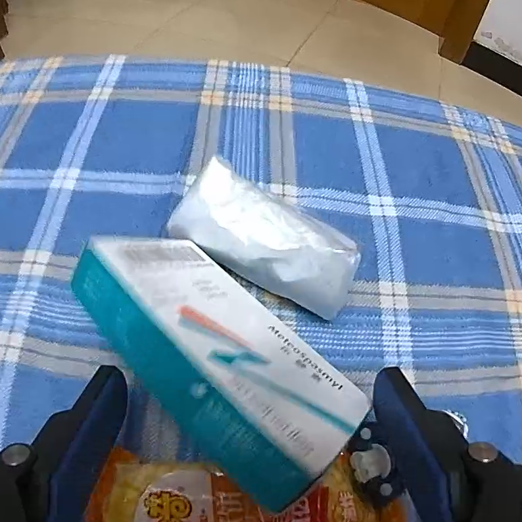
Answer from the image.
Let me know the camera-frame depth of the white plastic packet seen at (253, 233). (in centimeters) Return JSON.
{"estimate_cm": 14.0}
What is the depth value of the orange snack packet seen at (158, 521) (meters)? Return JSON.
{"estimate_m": 0.094}
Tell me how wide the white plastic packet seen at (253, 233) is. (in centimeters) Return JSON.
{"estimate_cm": 3.1}
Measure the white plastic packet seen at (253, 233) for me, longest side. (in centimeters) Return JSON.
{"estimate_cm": 6.8}
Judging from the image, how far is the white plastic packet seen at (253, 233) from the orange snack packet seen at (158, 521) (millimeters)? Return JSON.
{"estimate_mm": 98}
